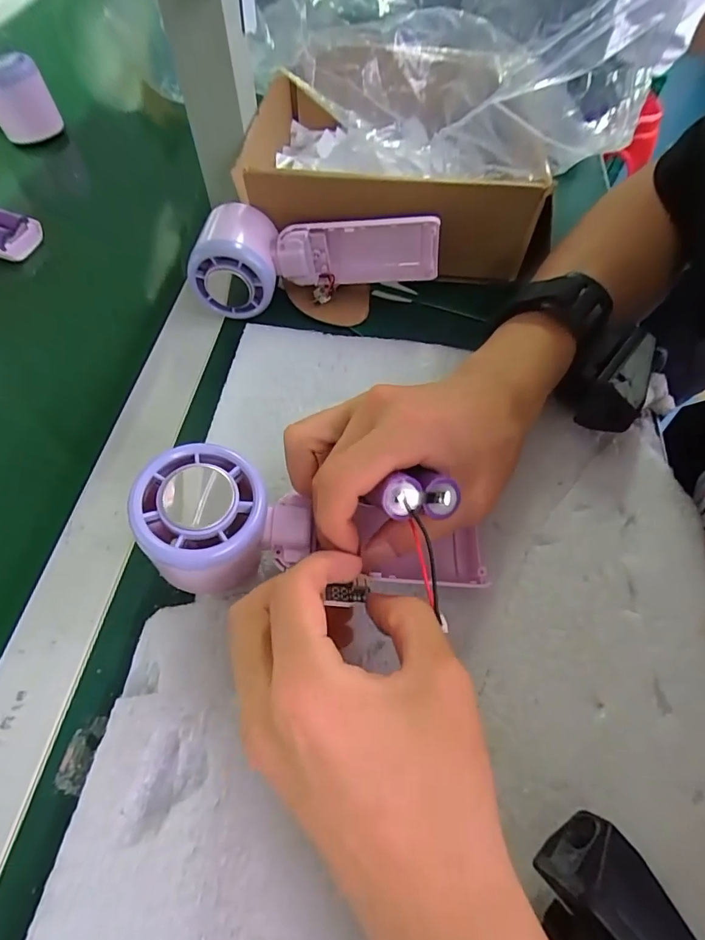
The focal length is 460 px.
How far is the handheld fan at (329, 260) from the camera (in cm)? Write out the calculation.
Edge pixels: (189, 257), (437, 275)
True span ≈ 16.9 cm
Span in the image = √((437 − 189)² + (275 − 257)²) = 249 px
Distance = focal length × true span / span in the image = 460 × 16.9 / 249 = 31.2 cm
